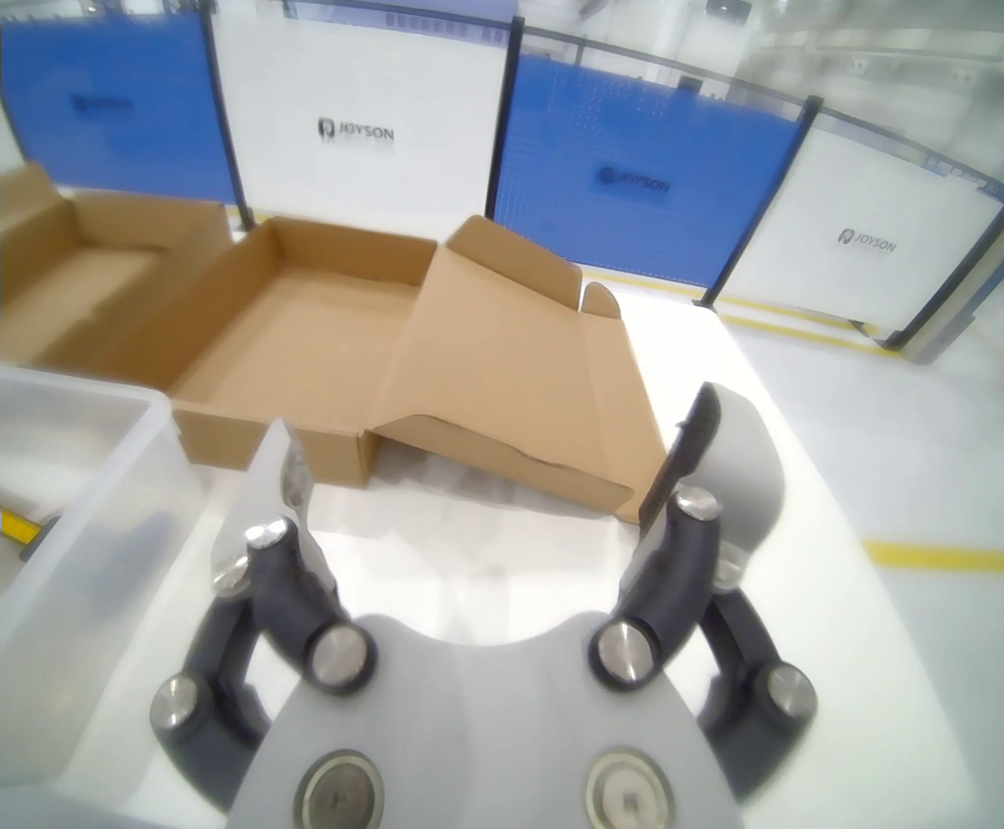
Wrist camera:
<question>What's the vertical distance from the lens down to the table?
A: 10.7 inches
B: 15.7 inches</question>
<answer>A</answer>
